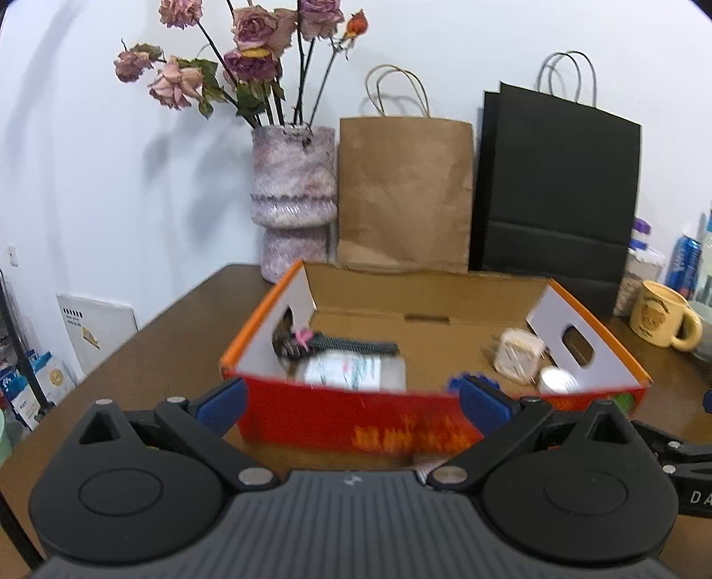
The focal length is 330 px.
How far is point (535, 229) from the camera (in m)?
0.409
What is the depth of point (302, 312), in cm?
37.7
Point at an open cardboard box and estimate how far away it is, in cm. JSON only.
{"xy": [356, 419], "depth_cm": 20.2}
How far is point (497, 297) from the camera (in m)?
0.396
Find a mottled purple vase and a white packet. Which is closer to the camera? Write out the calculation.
Mottled purple vase: at (293, 195), depth ≈ 43.2 cm
White packet: at (351, 369), depth ≈ 24.8 cm
Depths: 24.8 < 43.2
Closer: white packet
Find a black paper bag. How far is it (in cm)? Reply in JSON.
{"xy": [557, 195], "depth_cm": 38.5}
